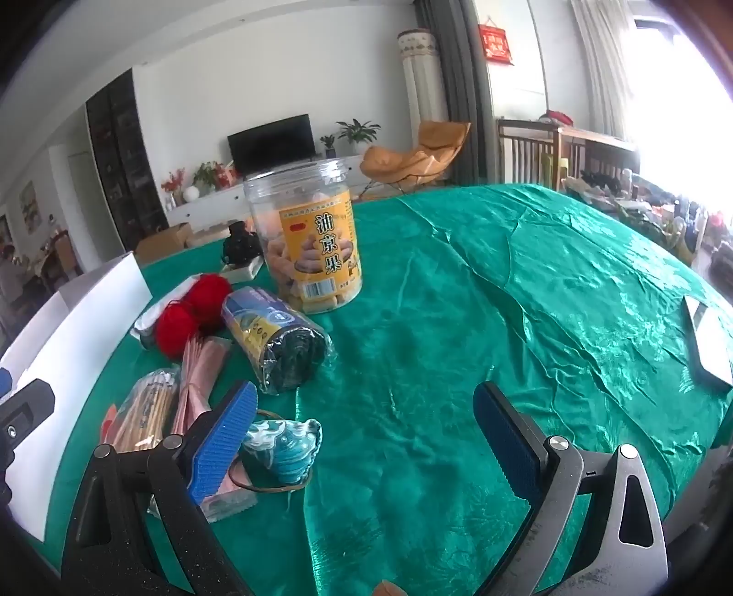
[request] Distance of the surface at (495, 323) from the lens?
[reply] 23 cm
[request] What is the depth value of the surface at (592, 417)?
[reply] 14 cm
[request] what is distance of the surface at (241, 196) to the camera
[reply] 262 cm
[request] Range to the surface at (245, 483)?
[reply] 14 cm
[request] What depth would a depth sensor at the camera report for the surface at (403, 62)?
[reply] 205 cm
[request] Of the surface at (462, 528) and the surface at (370, 339), which lies nearer to the camera?
[reply] the surface at (462, 528)
